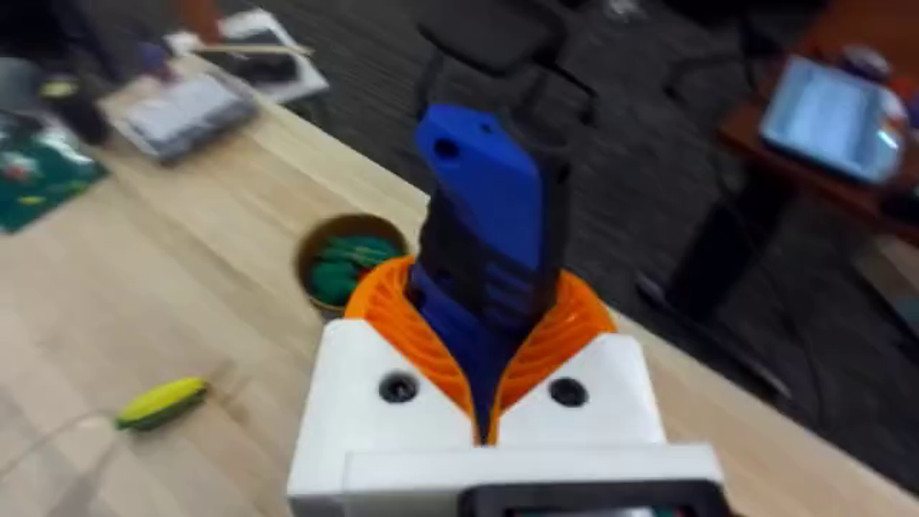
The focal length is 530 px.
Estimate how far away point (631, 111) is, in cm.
248.2
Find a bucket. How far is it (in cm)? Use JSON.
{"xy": [319, 233], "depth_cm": 66.2}
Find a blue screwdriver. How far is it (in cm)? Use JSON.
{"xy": [481, 203], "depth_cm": 15.5}
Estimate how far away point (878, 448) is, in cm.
160.0
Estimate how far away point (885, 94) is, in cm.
113.7
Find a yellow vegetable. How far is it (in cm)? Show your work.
Location: (162, 402)
Endpoints: (154, 388), (169, 419)
Apparent span = √((169 - 154)² + (419 - 388)²) = 34 px
Physical span ≈ 3.9 cm
Depth = focal length × physical span / apparent span = 530 × 3.9 / 34 = 60.8 cm
